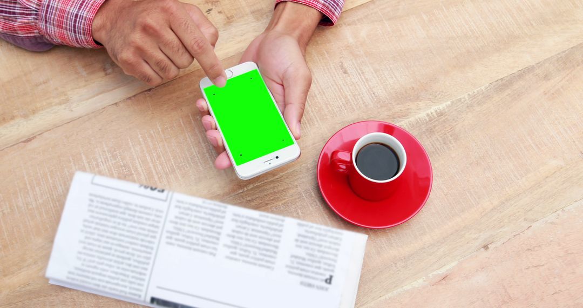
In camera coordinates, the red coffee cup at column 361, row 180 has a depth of 56.9 centimetres.
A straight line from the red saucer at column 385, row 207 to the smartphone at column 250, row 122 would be 19.6 centimetres long.
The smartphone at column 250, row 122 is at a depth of 60.9 centimetres.
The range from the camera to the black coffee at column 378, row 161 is 59.1 centimetres.
